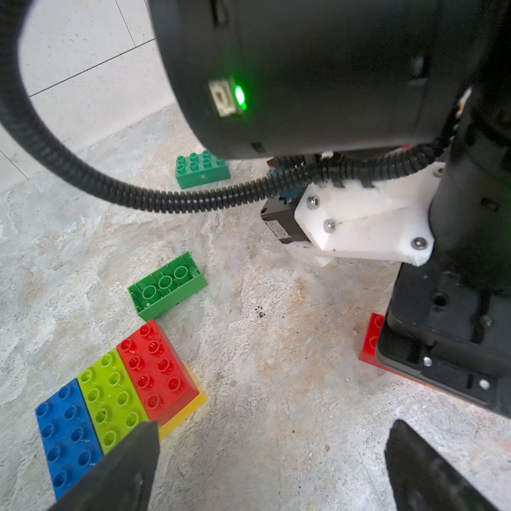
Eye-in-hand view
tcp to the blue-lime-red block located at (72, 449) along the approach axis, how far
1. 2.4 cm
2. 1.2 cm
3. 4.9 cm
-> 3
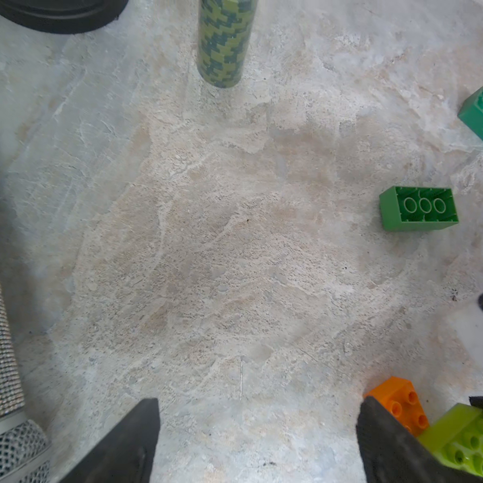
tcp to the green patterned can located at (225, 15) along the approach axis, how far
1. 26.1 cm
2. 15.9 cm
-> 2
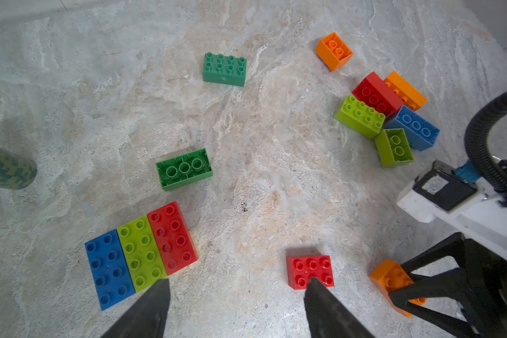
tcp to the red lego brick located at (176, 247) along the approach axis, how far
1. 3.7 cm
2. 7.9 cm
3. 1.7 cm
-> 2
